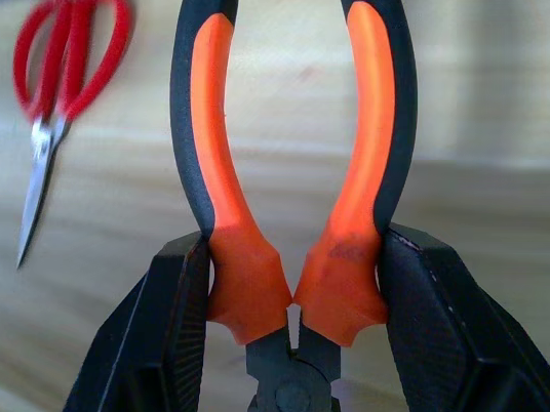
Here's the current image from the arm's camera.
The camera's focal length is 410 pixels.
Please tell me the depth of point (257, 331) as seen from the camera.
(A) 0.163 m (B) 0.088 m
B
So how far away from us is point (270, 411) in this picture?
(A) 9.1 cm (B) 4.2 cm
A
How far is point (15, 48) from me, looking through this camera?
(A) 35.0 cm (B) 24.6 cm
B
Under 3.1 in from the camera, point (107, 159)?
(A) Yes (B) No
B
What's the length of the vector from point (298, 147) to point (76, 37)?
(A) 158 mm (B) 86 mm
A
